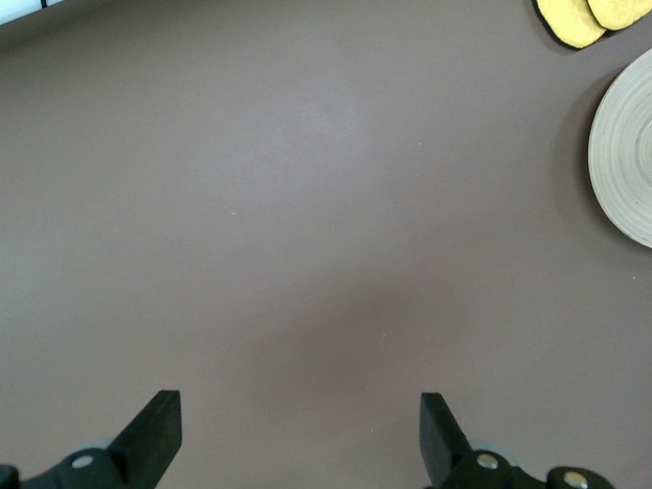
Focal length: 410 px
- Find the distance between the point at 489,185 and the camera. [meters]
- It's roughly 0.578 m from the lens.
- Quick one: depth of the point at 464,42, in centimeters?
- I'd say 55.6 cm.
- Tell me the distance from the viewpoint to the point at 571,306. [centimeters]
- Approximately 60.1 cm.
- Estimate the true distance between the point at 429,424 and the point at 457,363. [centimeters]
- The distance is about 51.3 cm.
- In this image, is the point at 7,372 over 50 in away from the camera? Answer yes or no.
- No.
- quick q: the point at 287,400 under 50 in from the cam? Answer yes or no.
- Yes.
